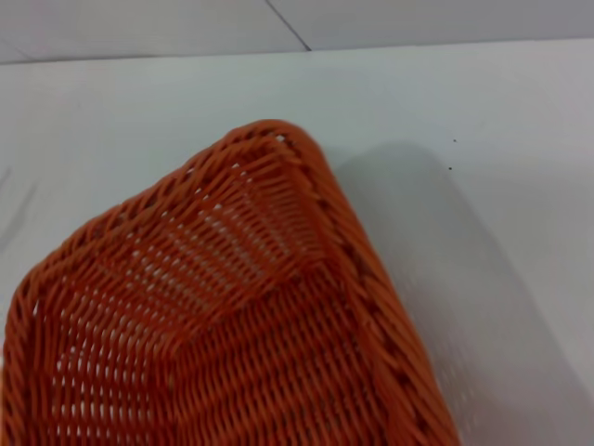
Which is nearer in depth, the table seen at (x=445, y=111) or the point at (x=533, y=387)? -> The point at (x=533, y=387)
How far apart are the table seen at (x=445, y=111) and the point at (x=315, y=391) in real space, point to point? -> Approximately 17.1 centimeters
Find the real distance, not the image one, between the point at (x=109, y=78) and the point at (x=58, y=111). -> Approximately 7.0 centimeters
How distant is the point at (x=533, y=387) from the point at (x=561, y=111)? -> Approximately 13.8 centimeters
I'm trying to figure out if the point at (x=371, y=382) or the point at (x=58, y=111) is closer to the camera. Which? -> The point at (x=371, y=382)
Is the point at (x=561, y=111) more remote from the camera than the point at (x=109, y=78)? Return a boolean. -> False
Can you tell how far the point at (x=315, y=391) is from the camera? -> Approximately 29.5 centimeters
For the log: distance between the point at (x=385, y=204) and the point at (x=371, y=382)? -> Approximately 10.0 centimeters
